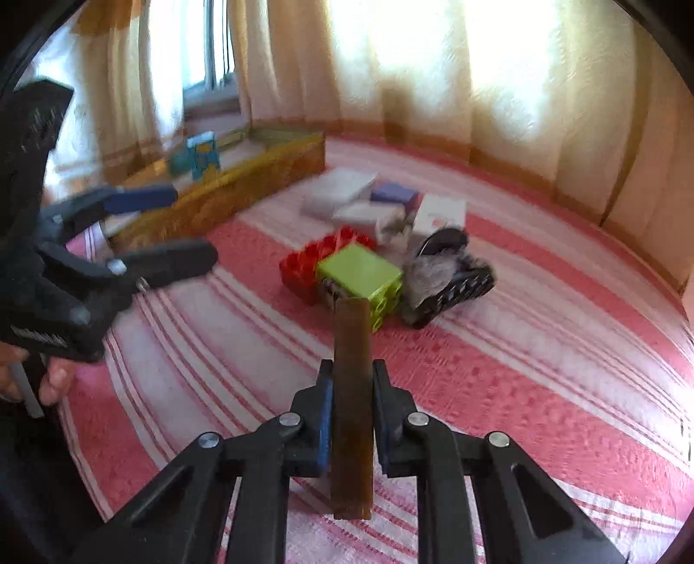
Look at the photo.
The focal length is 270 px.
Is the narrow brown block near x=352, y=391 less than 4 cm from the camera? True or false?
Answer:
false
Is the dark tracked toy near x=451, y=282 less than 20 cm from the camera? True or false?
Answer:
true
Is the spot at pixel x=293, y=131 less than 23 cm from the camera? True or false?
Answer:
false
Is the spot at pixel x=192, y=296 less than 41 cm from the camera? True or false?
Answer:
true
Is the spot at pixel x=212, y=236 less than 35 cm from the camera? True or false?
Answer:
true
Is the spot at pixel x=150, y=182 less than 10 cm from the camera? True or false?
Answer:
false
